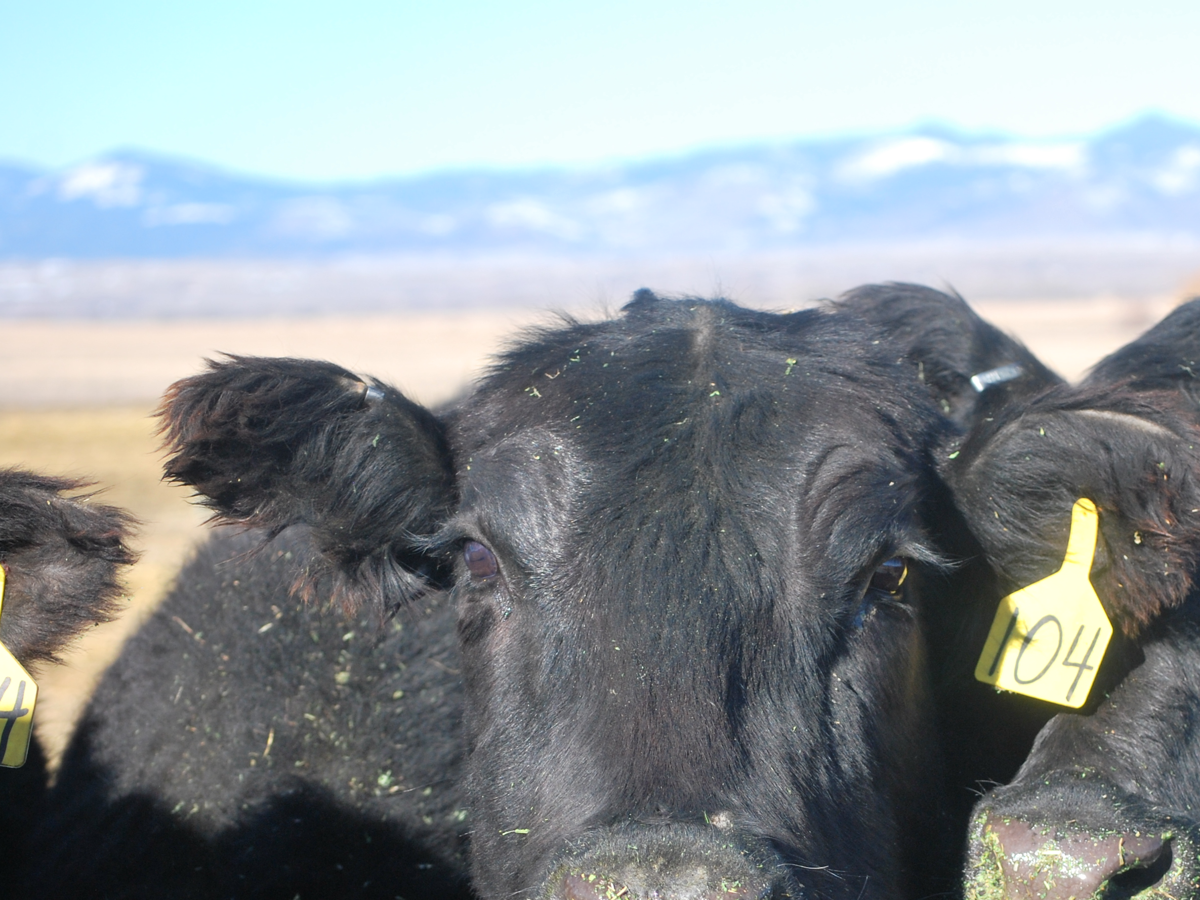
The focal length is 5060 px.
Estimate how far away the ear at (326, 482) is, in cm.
286.0
